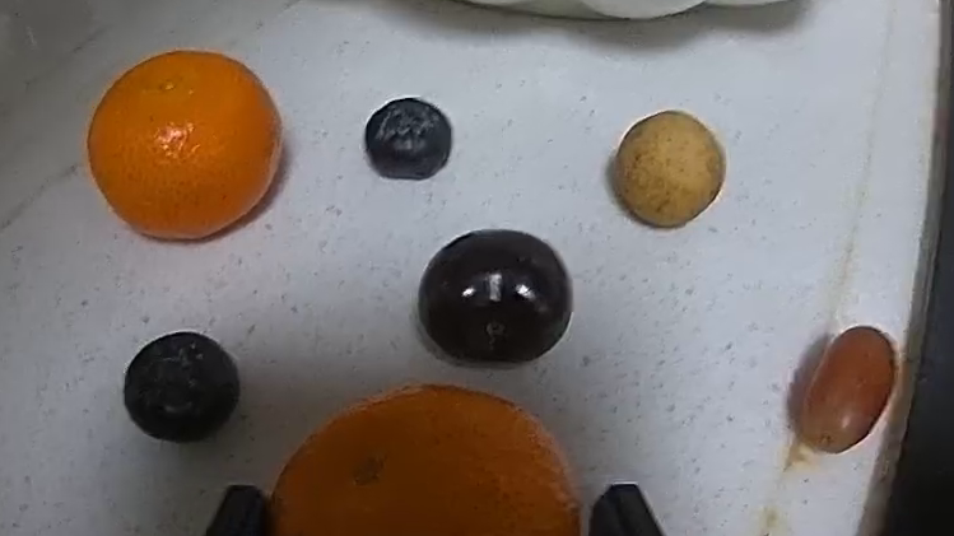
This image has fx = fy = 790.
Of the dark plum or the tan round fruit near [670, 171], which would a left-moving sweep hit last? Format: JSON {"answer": "the dark plum"}
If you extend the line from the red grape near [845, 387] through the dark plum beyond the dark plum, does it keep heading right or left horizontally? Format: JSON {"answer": "left"}
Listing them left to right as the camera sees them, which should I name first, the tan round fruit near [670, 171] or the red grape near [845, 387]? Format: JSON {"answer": "the tan round fruit"}
